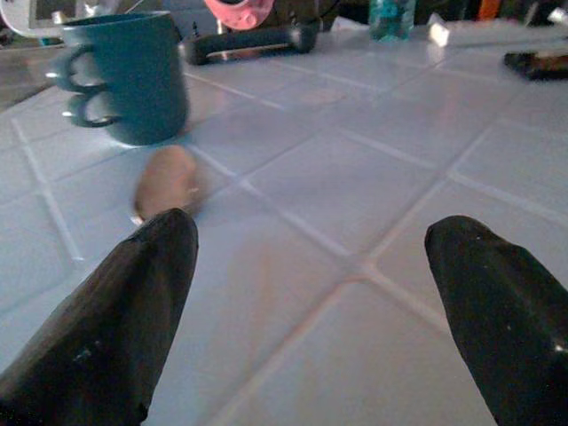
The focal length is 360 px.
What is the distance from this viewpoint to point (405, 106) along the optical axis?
33.1 centimetres

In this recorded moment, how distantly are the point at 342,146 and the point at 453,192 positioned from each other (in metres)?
0.090

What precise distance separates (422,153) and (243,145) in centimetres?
13.3

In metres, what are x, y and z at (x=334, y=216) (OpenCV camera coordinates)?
(0.028, 0.004, 0.199)

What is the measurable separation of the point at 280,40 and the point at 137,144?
30.5 centimetres

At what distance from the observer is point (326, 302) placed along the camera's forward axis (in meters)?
0.149

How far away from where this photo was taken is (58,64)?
0.229 metres

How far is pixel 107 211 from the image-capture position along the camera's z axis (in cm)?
22.0

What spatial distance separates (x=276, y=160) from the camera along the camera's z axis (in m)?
0.259

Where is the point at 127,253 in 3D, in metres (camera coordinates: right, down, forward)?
(-0.031, 0.009, 0.071)

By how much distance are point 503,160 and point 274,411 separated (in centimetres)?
21.6

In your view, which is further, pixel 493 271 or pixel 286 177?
pixel 286 177

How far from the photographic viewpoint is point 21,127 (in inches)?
14.22

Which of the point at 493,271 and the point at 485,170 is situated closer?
the point at 493,271

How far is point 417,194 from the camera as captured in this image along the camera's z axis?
0.211 m

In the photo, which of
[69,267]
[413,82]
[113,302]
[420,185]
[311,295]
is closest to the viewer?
[113,302]

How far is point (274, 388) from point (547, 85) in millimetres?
396

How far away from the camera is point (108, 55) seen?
0.248 metres

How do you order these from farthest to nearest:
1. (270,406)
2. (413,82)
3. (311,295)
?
(413,82)
(311,295)
(270,406)

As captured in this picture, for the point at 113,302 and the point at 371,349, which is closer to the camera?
the point at 113,302

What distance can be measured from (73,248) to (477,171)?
0.243 m

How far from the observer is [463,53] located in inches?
18.61

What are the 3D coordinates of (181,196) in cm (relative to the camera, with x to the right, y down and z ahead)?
(-6.0, -0.7, 21.1)
